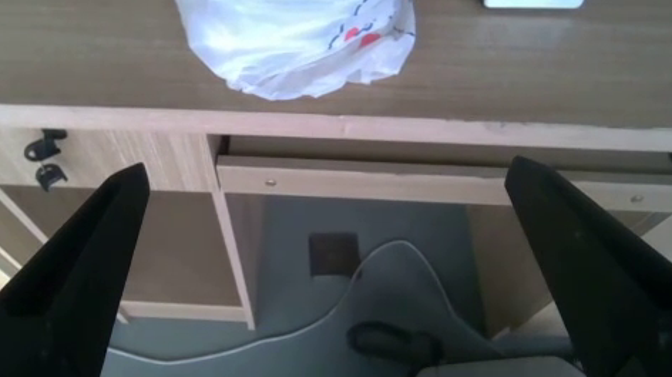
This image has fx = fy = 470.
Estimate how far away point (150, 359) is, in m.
0.967
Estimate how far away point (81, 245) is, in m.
0.095
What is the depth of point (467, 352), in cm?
97.6
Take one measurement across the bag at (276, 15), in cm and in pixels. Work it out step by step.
True size ≈ 19.4 cm
Endpoints: (181, 15), (413, 15)
Size in the image = 413 − 181 = 232 px
